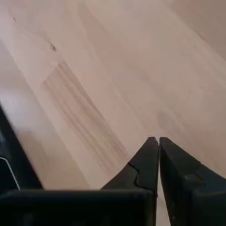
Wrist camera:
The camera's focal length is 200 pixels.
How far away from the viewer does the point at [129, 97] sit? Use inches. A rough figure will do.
Around 6 inches.

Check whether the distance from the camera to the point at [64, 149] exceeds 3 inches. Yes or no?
Yes.

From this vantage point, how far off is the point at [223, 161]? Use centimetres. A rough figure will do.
Around 12 centimetres.

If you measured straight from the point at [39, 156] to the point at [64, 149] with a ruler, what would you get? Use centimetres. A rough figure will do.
Around 3 centimetres.

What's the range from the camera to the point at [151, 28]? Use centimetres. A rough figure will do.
Around 15 centimetres.

